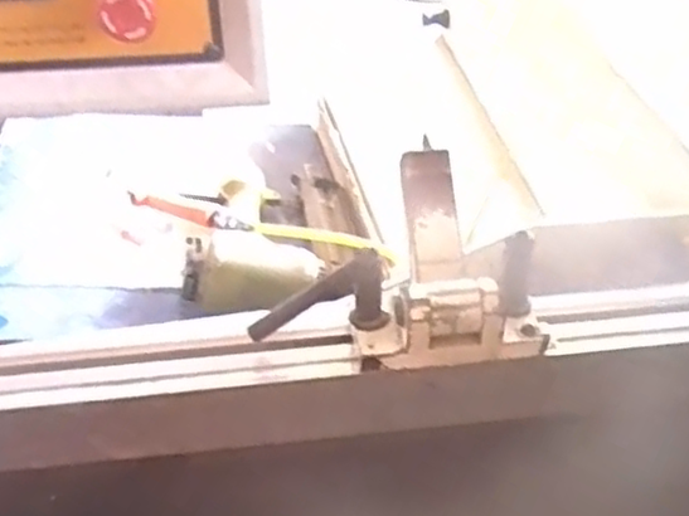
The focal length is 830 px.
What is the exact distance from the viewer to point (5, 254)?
920mm

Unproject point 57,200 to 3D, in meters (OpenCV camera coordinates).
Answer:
(-0.354, -0.071, 1.037)

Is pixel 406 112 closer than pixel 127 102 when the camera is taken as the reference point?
No

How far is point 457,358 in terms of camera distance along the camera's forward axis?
2.097 feet

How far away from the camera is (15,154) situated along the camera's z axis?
113.2 cm

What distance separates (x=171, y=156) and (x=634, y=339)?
71.4 centimetres

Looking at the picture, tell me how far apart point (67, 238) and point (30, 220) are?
0.056m

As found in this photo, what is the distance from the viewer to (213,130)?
121.4 centimetres

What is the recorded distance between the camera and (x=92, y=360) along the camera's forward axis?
2.178 ft

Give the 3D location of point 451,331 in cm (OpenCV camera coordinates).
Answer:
(8.1, 5.6, 62.4)

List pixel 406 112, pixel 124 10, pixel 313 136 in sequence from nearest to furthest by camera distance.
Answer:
pixel 124 10, pixel 313 136, pixel 406 112

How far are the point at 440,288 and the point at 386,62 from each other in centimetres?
104.3

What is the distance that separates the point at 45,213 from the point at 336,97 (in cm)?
56.8

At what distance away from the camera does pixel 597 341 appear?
0.670m

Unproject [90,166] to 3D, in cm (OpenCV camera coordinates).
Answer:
(-33.7, -12.1, 111.2)

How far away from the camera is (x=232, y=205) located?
101.9cm

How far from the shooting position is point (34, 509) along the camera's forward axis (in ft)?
2.076

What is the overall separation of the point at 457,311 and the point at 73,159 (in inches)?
27.57

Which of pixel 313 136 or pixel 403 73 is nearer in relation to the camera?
pixel 313 136

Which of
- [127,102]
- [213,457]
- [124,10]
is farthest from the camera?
[213,457]

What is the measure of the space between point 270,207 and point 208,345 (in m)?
0.397

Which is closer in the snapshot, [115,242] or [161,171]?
[115,242]

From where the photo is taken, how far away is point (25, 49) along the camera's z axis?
1.842 feet
